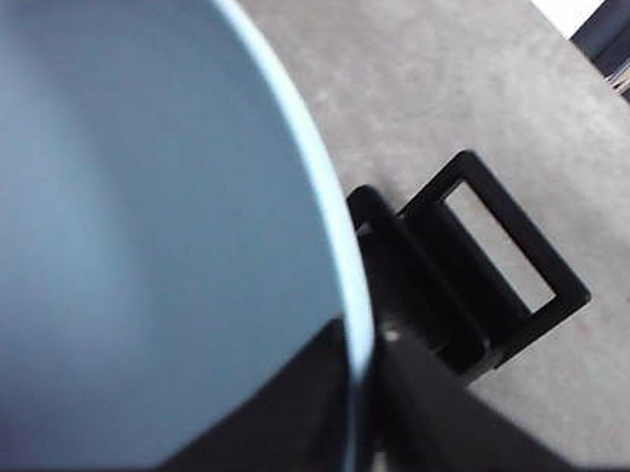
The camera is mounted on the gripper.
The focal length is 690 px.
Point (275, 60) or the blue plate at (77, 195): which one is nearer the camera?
It's point (275, 60).
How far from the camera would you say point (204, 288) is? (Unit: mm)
172 mm.
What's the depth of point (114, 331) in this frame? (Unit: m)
0.191 m, roughly.
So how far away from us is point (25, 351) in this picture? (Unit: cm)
I'd say 20.5 cm.
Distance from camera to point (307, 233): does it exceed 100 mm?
yes
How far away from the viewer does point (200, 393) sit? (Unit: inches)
It's 6.9 in away.
